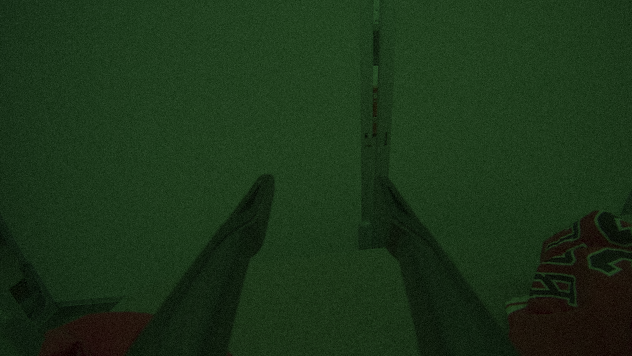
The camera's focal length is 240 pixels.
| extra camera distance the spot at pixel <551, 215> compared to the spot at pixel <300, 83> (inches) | 8 |
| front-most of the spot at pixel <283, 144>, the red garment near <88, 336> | red garment near <88, 336> |
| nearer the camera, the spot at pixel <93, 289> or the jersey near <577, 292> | jersey near <577, 292> |
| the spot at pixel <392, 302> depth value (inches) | 12 |
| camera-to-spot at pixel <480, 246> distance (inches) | 16 |
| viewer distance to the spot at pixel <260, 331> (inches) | 11 |
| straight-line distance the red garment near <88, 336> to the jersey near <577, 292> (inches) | 16 |
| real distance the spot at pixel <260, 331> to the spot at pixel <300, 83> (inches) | 19 |
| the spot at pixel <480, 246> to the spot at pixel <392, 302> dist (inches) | 8 |
